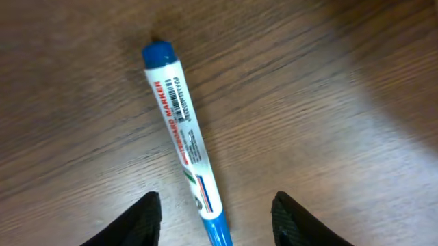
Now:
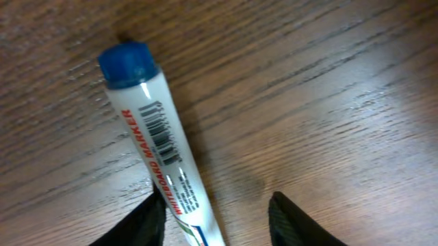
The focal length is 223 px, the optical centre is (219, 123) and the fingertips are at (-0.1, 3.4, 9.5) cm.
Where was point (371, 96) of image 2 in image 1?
[323, 81]
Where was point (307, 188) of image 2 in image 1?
[284, 156]
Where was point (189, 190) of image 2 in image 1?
[195, 144]
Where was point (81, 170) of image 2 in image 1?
[117, 135]
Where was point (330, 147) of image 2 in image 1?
[298, 121]
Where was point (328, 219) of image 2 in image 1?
[304, 187]
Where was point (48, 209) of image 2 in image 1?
[90, 167]
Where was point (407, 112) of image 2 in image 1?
[352, 94]
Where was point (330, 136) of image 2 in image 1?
[297, 112]
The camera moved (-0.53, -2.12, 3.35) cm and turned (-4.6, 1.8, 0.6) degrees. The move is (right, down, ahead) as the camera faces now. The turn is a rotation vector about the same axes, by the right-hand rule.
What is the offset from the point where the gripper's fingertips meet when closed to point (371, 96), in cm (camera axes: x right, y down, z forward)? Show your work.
In image 1: (323, 81)
Lens distortion: small
With the camera's turn undone = (323, 81) rotated by (4.6, -1.8, -0.6) degrees = (316, 62)
Shift in x = 316 − 371 = -55 px
Pixels from centre = 316 − 219 = 97 px
Depth = (focal length × move right − pixels from centre × move ahead) / shift = (223 × (-0.53) − 97 × 3.35) / (-55) = (-118.19 − 324.95) / (-55) = -443.14 / (-55) = 8.1 cm
Right of the camera = (x − centre x) × depth / focal length = (371 − 219) × 8.1 / 223 = 5.5 cm
Down from the camera = (y − centre y) × depth / focal length = (96 − 123) × 8.1 / 223 = -1.0 cm
Offset = (right, down, depth) − fingertips = (5.5, -1.0, 8.1) − (-0.1, 3.4, 9.5) = (5.6, -4.4, -1.4) cm
Between the fingers? no
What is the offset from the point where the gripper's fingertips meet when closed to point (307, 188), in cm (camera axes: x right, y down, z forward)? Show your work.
In image 1: (284, 156)
Lens distortion: small
With the camera's turn undone = (284, 156) rotated by (4.6, -1.8, -0.6) degrees = (276, 137)
Shift in y = 137 − 188 = -51 px
Pixels from centre = 137 − 123 = 14 px
Depth = (focal length × move down − pixels from centre × move ahead) / shift = (223 × (-2.12) − 14 × 3.35) / (-51) = (-472.76 − 46.9) / (-51) = -519.66 / (-51) = 10.2 cm
Right of the camera = (x − centre x) × depth / focal length = (307 − 219) × 10.2 / 223 = 4.0 cm
Down from the camera = (y − centre y) × depth / focal length = (188 − 123) × 10.2 / 223 = 3.0 cm
Offset = (right, down, depth) − fingertips = (4.0, 3.0, 10.2) − (-0.1, 3.4, 9.5) = (4.1, -0.4, 0.7) cm
Between the fingers? maybe
